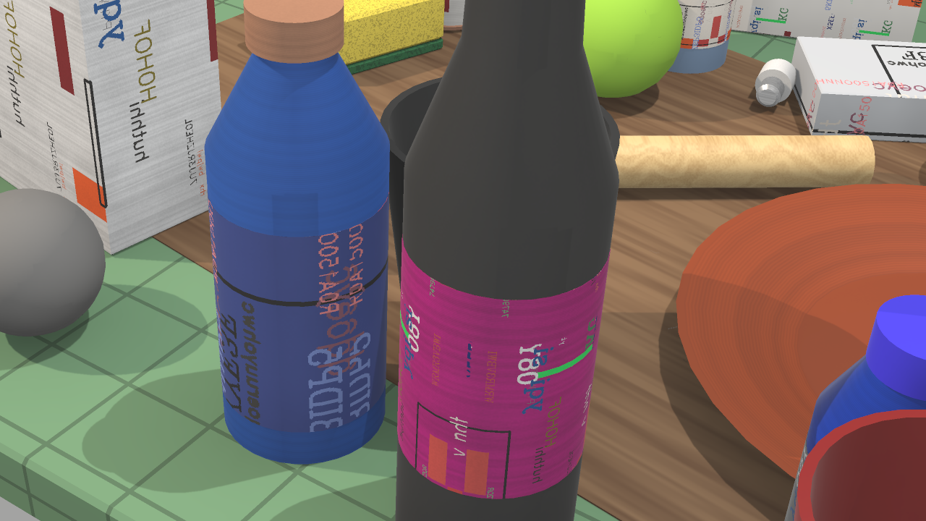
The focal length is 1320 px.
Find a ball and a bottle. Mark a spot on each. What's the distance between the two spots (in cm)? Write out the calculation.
Ball: pixel (46, 262), depth ≈ 48.3 cm
Bottle: pixel (299, 240), depth ≈ 41.0 cm
Difference across the image ≈ 10.2 cm
Depth difference = 48.3 − 41.0 = 7.3 cm
Distance = √(difference across the image² + depth difference²) = √(10.2² + 7.3²) = 12.5 cm
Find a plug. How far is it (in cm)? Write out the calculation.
Position in the image: (775, 82)
Edge pixels: (759, 75), (790, 91)
Span in pixels = √((790 − 759)² + (91 − 75)²) = 35 px
True span ≈ 1.9 cm
Distance from the camera = focal length × true span ÷ span in pixels = 1320 × 1.9 ÷ 35 = 71.7 cm
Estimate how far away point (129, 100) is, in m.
0.533
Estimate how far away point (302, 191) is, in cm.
40.0
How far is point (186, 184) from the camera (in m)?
0.576
